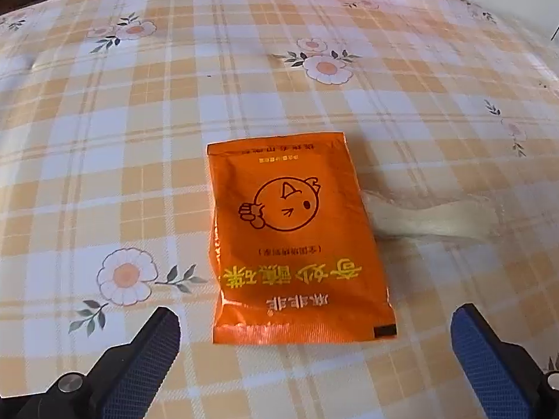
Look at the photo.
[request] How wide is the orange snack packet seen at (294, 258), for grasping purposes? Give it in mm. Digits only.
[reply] 74
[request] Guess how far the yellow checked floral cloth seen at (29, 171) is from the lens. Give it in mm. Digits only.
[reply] 166
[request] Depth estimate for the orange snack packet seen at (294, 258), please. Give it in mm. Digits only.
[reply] 154
